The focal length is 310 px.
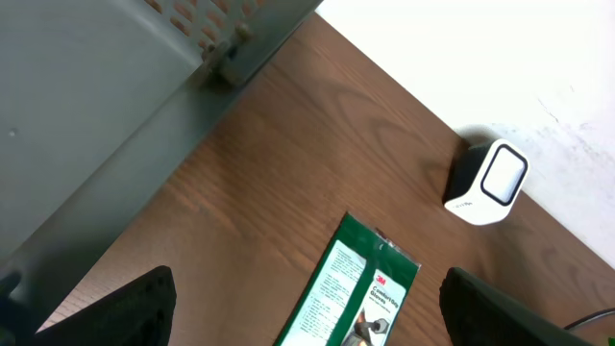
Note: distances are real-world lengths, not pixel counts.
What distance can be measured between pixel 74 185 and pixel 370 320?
373 millimetres

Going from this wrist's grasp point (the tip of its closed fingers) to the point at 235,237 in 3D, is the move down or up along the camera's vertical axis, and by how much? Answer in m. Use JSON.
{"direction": "down", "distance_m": 0.042}

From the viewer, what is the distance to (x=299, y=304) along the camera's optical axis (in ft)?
1.242

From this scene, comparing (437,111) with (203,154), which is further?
(437,111)

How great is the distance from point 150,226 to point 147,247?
2.2 cm

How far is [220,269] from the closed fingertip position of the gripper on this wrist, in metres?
0.286

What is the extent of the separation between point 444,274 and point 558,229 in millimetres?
346

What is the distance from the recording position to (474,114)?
20.52 inches

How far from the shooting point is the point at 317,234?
0.412m

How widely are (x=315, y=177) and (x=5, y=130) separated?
33.0cm

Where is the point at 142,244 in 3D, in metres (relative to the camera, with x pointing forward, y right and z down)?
(0.326, -0.176, 0.074)

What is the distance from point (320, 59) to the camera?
18.61 inches

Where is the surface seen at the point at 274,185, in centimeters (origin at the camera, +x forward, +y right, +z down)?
(40.0, -4.5, 1.5)

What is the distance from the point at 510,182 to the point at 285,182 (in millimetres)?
354

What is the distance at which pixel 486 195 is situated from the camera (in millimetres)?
473

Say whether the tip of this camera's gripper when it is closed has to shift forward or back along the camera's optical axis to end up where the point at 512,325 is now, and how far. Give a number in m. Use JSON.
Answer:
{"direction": "back", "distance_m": 0.032}

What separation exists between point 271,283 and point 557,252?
60.4cm

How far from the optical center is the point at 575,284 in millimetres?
627

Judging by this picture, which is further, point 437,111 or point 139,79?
point 437,111

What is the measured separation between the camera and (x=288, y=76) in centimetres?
44.3

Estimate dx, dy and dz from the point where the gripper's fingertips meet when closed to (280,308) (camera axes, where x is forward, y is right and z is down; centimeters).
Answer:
(27.7, -3.4, 12.8)

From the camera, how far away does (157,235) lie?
0.333 metres

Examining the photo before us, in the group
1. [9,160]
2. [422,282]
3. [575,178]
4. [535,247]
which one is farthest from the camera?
[535,247]

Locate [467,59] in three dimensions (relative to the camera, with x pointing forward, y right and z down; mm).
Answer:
(445, 226, -165)

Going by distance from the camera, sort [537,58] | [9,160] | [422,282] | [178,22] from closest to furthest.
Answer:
[9,160]
[178,22]
[537,58]
[422,282]

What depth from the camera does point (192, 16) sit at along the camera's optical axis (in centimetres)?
32.3
